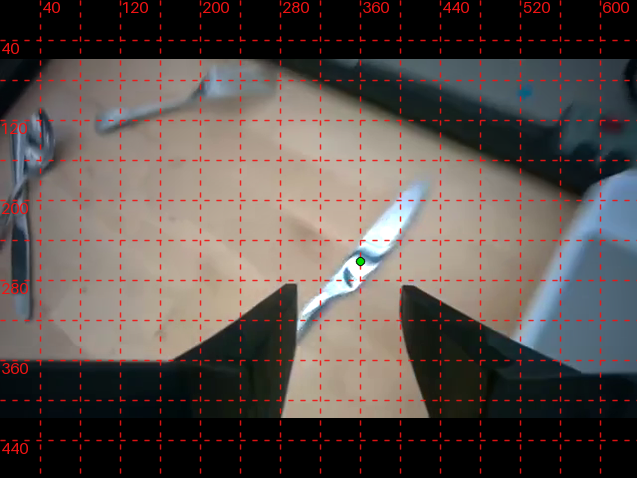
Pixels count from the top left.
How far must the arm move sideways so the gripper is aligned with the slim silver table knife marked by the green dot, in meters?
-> right by 0.020 metres
